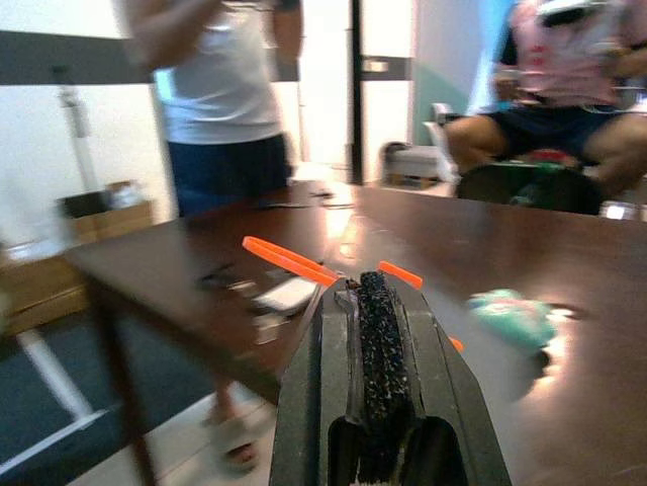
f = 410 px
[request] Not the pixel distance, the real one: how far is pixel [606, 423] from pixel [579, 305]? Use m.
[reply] 0.189 m
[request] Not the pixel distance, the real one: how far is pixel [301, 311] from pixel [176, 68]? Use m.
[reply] 0.712 m
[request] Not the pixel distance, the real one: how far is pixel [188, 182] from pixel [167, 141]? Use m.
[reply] 0.120 m
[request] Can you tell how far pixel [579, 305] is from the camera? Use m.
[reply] 0.455 m
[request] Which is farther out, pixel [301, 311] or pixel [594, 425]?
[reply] pixel [301, 311]
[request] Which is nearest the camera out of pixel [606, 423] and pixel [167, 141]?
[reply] pixel [606, 423]
